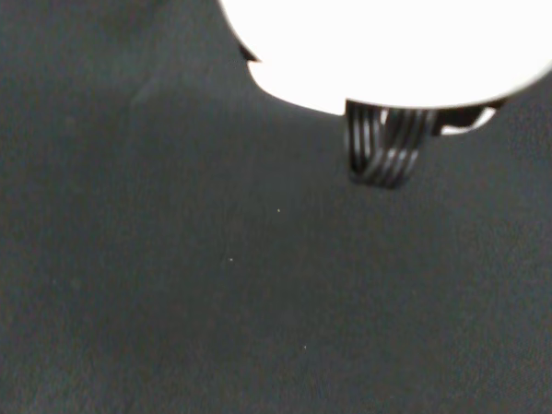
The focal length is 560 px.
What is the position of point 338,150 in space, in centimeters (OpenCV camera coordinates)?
(2.7, -2.4, 23.8)

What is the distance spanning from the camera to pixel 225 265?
22.5 cm

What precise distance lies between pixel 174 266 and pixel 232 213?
0.104 ft

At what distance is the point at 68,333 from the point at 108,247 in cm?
3.6

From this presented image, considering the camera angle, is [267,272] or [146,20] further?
[146,20]

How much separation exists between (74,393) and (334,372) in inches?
3.84

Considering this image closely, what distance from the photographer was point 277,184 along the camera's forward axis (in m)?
0.234

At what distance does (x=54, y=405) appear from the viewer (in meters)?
0.210

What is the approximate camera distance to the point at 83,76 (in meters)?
0.249

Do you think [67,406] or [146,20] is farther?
[146,20]

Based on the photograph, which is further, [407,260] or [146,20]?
[146,20]

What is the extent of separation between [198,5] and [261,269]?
0.125 m

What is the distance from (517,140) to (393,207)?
2.37 inches

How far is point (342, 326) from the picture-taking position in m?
0.218

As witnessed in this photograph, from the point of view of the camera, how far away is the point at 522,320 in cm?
21.8

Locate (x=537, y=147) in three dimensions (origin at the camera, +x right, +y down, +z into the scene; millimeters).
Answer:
(109, -25, 237)

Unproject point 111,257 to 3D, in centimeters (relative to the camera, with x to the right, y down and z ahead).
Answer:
(-6.6, 2.0, 22.7)

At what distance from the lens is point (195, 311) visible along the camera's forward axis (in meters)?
0.220

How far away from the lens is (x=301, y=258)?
0.225 meters

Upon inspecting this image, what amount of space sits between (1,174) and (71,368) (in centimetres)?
8.6

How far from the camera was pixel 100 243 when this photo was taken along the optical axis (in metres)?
0.228
